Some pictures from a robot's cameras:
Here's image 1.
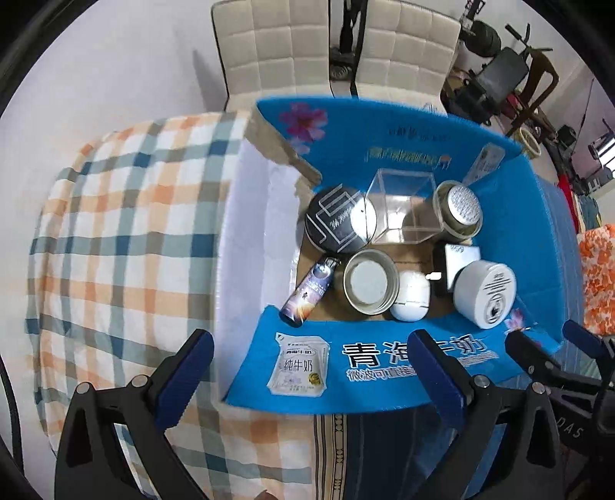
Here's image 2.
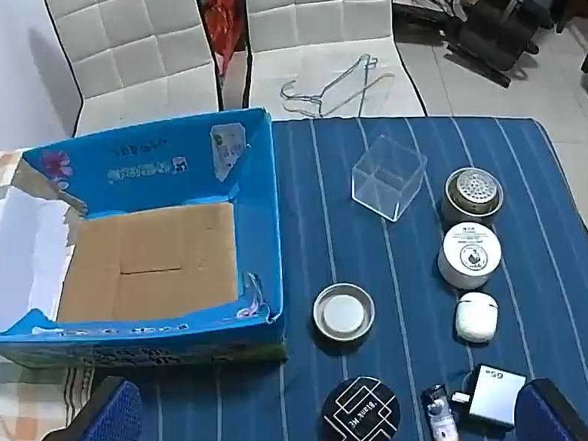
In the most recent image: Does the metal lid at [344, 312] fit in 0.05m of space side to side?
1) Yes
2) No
2
